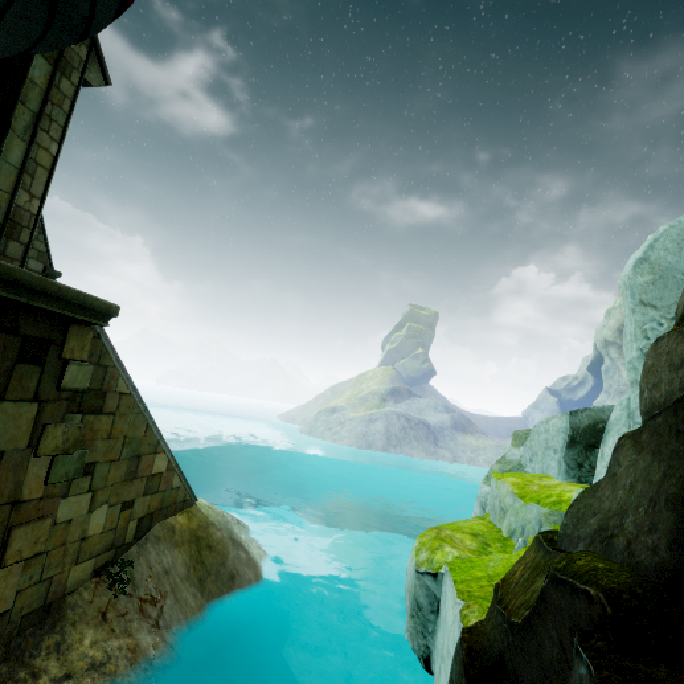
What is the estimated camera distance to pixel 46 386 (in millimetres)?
5629

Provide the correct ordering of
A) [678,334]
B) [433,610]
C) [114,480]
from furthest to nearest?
[114,480] > [433,610] > [678,334]

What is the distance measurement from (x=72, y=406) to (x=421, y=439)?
44621mm

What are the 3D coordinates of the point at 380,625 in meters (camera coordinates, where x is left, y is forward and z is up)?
(-0.89, 9.98, -6.45)

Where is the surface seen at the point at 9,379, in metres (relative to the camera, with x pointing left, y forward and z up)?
(3.91, 5.11, -0.42)

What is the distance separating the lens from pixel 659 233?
6826mm

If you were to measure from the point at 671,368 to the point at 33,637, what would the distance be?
805 cm

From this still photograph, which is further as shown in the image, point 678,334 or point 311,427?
point 311,427

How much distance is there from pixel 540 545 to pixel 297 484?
38.4m

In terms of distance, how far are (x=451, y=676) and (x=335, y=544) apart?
11.0m

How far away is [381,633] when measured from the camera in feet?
31.6

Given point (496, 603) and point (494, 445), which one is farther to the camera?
point (494, 445)

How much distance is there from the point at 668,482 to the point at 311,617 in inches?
374

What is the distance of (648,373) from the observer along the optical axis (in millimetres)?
3080

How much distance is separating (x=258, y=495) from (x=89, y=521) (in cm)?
3408

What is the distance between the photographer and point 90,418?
6487 mm

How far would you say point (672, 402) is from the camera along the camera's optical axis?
259 cm

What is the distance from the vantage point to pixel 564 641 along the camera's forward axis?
2.36 meters

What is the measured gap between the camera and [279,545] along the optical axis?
13105 millimetres

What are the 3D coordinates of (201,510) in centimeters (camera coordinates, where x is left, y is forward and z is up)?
(324, 1008, -387)

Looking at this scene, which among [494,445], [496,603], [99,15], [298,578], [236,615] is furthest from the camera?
[494,445]

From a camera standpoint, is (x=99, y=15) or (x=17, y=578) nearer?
(x=99, y=15)

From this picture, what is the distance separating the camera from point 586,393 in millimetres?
67257
